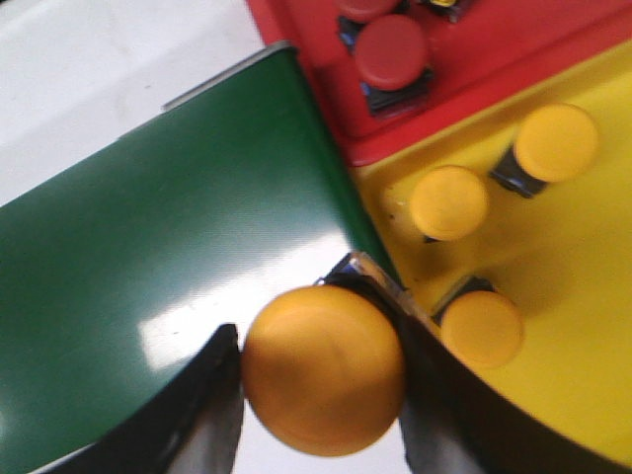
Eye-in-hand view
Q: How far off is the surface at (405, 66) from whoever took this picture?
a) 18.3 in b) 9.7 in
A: b)
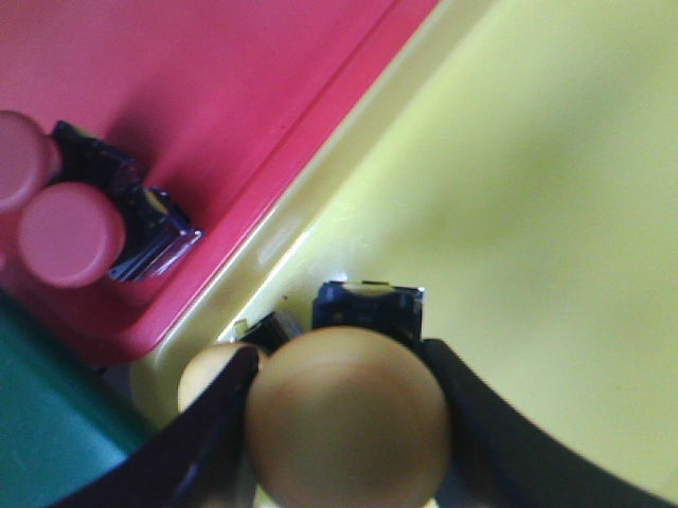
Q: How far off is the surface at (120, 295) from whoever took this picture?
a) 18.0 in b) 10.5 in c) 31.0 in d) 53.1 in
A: b)
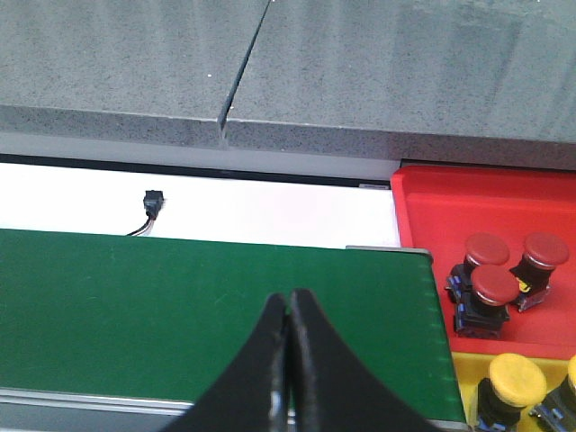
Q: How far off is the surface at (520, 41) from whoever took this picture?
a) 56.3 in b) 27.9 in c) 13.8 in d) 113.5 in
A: b)
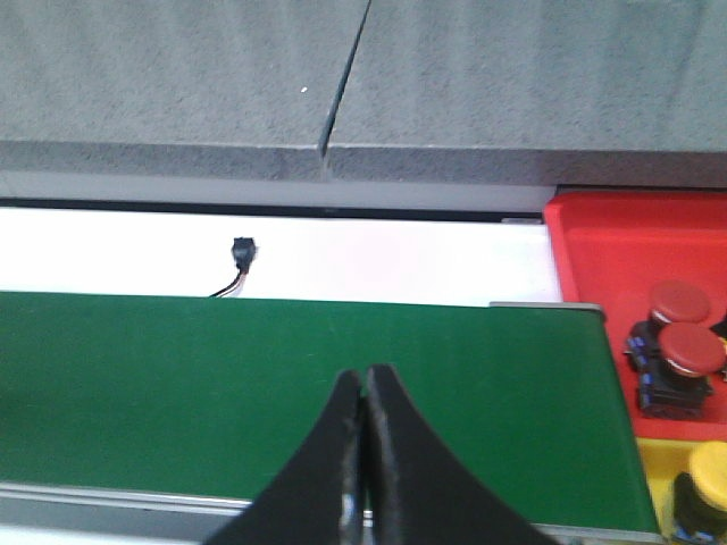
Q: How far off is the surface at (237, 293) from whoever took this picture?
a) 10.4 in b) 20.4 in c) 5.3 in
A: b)
